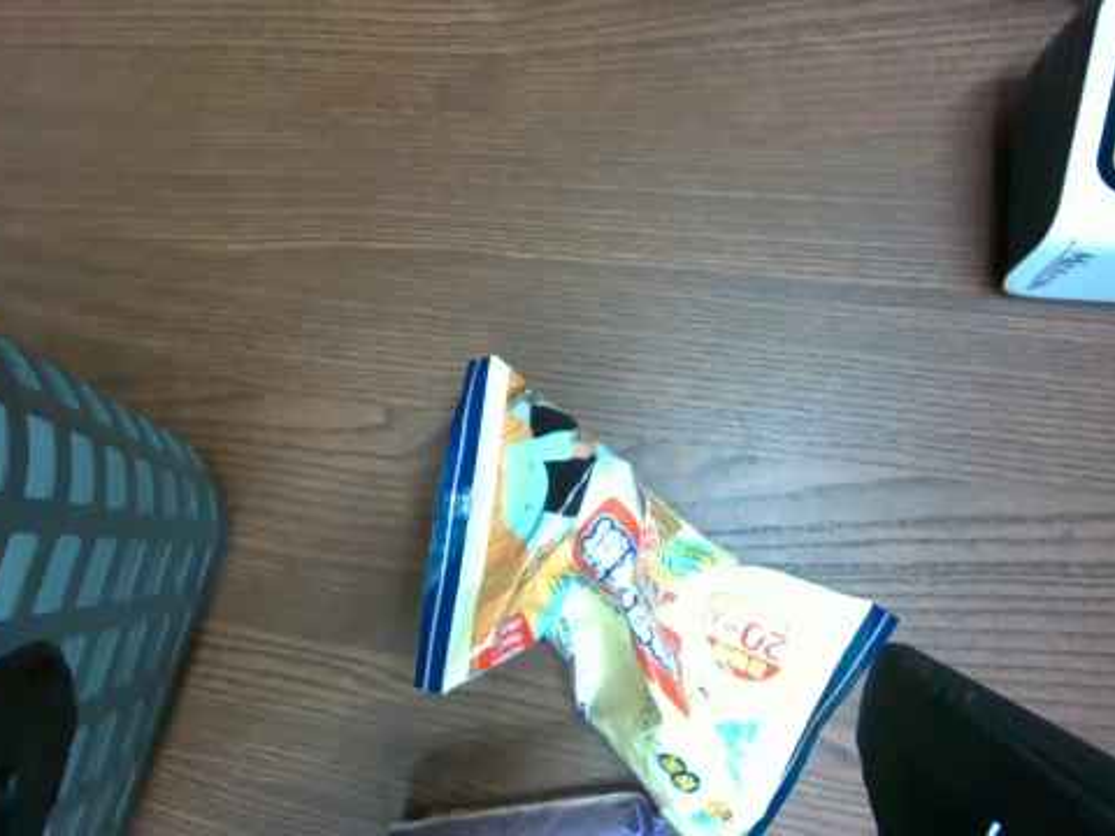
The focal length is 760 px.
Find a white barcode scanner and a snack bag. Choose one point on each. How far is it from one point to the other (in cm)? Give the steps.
White barcode scanner: at (1104, 128), depth ≈ 29.8 cm
Snack bag: at (721, 651), depth ≈ 31.6 cm
Difference across the image ≈ 25.9 cm
Depth difference = 31.6 − 29.8 = 1.8 cm
Total distance = √(difference across the image² + depth difference²) = √(25.9² + 1.8²) = 26.0 cm
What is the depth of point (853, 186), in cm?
38.5
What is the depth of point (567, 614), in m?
0.305
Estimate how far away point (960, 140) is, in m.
0.381
